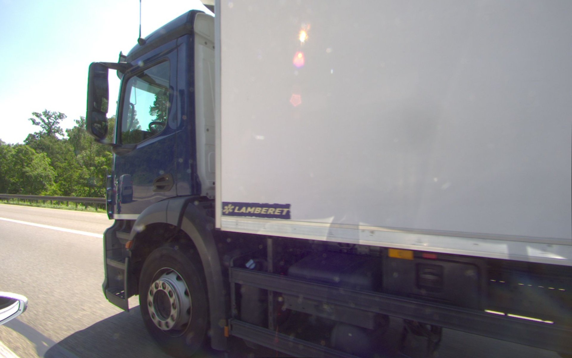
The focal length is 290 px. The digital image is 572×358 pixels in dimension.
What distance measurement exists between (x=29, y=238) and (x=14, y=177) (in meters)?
73.8

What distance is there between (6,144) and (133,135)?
70550 mm

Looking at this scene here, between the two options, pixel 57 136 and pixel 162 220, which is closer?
pixel 162 220

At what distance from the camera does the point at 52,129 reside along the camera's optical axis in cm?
7311

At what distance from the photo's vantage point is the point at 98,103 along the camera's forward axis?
2.65 m

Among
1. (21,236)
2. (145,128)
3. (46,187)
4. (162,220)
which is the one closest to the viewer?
(162,220)

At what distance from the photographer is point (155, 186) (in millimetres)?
2757

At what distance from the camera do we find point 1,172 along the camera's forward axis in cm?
5803

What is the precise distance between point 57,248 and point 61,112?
85.8 m

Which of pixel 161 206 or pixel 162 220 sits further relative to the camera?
pixel 161 206

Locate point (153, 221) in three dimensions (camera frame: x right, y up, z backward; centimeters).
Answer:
(-116, -31, -255)

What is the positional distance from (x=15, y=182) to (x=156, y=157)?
260 feet

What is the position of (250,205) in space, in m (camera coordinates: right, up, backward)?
(-0.24, -0.13, -1.97)

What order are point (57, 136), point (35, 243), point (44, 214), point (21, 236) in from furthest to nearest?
1. point (57, 136)
2. point (44, 214)
3. point (21, 236)
4. point (35, 243)

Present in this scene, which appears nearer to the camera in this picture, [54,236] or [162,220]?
[162,220]

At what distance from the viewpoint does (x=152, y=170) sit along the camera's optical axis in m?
2.74

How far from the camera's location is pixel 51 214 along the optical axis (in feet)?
50.0

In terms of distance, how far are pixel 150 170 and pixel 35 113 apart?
298ft

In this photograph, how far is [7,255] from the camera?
6.30 metres

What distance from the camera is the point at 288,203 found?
1735mm

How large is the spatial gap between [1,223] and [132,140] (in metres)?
13.2

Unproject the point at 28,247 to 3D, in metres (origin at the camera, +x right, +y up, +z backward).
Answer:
(-6.31, -1.47, -7.15)

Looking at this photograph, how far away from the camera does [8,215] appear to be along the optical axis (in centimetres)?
1446
